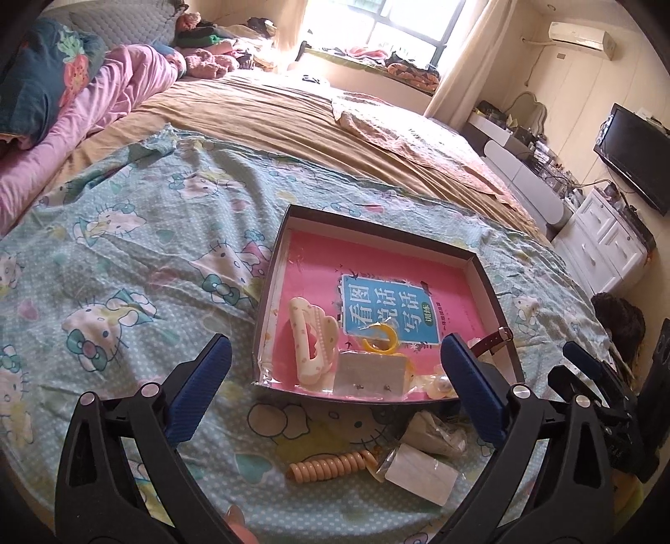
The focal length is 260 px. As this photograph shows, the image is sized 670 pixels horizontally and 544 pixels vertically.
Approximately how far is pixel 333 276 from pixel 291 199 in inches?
6.22

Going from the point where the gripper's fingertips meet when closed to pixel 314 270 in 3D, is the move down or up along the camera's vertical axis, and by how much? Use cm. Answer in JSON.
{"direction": "up", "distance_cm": 3.0}

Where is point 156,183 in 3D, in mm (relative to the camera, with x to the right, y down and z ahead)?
(-285, -135, 326)

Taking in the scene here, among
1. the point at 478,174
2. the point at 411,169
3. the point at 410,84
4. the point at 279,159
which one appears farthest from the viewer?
the point at 410,84

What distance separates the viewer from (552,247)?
67.9 cm

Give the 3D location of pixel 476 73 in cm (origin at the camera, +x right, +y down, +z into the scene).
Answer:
(146.5, -199.5, 179.6)

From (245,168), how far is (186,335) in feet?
1.01

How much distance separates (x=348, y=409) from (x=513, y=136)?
237.3 centimetres

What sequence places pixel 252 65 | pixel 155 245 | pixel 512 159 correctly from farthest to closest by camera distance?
pixel 512 159
pixel 252 65
pixel 155 245

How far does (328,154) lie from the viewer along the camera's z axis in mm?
559

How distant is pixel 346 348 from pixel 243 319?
0.10 meters

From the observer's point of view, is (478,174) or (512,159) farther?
(512,159)

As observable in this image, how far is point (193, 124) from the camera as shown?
50.0 cm

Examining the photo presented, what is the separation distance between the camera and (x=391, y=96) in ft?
7.33

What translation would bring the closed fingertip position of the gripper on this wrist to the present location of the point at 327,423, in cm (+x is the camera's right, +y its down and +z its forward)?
(-0.6, 9.7, 5.8)

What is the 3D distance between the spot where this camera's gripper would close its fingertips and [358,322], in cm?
14.0

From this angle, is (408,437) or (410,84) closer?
(408,437)

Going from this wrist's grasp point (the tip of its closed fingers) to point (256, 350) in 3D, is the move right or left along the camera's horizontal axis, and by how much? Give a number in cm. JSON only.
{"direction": "left", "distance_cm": 6.1}

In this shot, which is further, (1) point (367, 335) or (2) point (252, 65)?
(2) point (252, 65)

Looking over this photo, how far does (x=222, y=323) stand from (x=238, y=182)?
0.867 ft

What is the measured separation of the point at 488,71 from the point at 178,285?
3071mm

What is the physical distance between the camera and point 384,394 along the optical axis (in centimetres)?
20.0

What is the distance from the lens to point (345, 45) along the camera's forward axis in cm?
203.9

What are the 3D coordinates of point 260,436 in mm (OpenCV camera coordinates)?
(-57, 131, 162)

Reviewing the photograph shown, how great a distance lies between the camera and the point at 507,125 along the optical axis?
1972 mm

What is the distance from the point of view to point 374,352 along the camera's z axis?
0.766 ft

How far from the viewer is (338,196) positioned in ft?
1.45
